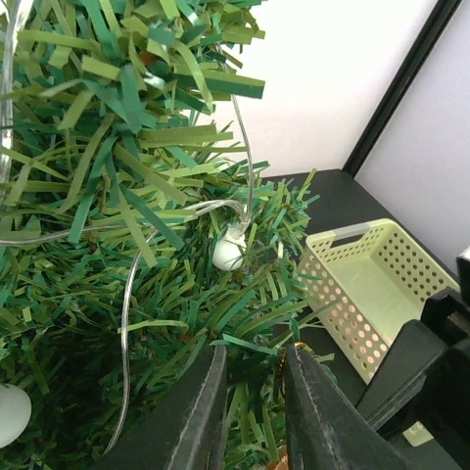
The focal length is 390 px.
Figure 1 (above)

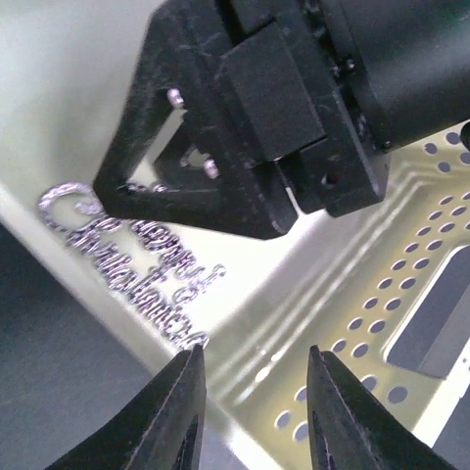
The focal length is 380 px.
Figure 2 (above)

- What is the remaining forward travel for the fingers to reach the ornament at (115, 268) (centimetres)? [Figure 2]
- 7.6 centimetres
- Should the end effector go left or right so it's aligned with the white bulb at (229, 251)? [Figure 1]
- left
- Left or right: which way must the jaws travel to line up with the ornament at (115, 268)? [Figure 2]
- left
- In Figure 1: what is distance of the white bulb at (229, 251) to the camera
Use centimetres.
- 15.0 centimetres
